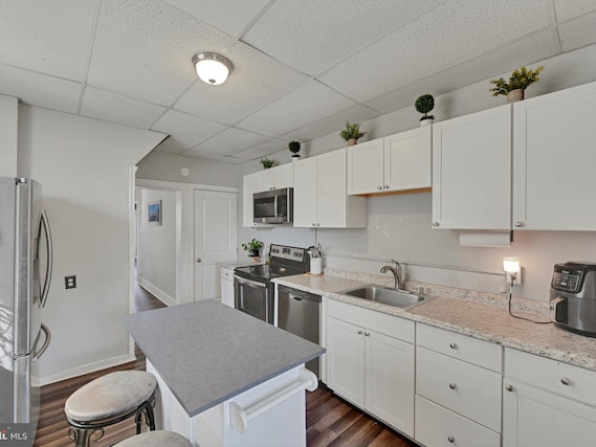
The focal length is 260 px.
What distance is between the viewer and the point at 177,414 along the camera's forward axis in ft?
4.11

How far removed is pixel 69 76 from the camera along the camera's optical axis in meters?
1.90

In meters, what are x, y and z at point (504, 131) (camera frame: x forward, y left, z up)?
(1.66, -1.28, 0.58)

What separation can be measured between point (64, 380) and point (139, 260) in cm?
466

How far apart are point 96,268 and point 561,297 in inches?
148

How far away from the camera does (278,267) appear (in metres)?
3.73

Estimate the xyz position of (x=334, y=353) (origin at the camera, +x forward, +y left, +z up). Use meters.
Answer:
(2.26, -0.31, -1.12)

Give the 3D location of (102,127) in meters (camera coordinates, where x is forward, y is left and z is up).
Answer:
(2.73, 2.07, 1.02)

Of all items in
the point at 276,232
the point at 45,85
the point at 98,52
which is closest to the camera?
the point at 98,52

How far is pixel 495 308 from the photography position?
1875 mm

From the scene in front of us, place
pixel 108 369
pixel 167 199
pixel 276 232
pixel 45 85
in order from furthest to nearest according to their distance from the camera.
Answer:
pixel 167 199, pixel 276 232, pixel 108 369, pixel 45 85

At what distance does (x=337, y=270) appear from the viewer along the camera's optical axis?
9.87ft

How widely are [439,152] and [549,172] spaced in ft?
2.04

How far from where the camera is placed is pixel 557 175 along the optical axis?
1492 mm

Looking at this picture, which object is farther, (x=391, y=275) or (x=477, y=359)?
(x=391, y=275)

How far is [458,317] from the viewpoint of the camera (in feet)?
5.52

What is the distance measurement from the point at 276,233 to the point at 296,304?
155 cm

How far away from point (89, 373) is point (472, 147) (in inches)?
157

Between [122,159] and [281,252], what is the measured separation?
2228 mm

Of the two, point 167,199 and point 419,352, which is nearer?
point 419,352

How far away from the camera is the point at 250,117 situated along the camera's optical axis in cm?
268

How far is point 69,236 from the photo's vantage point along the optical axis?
8.37ft

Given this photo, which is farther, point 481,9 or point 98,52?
point 98,52
